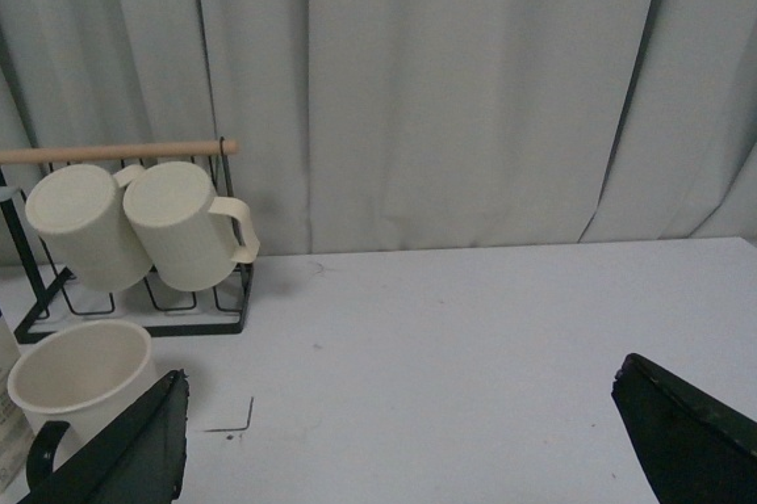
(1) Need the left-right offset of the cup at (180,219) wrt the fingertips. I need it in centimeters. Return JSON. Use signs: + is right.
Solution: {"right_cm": -13.5}
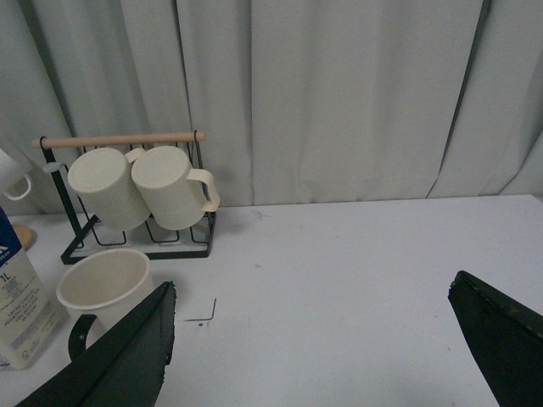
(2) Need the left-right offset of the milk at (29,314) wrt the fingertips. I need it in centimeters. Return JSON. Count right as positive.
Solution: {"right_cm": -26.2}
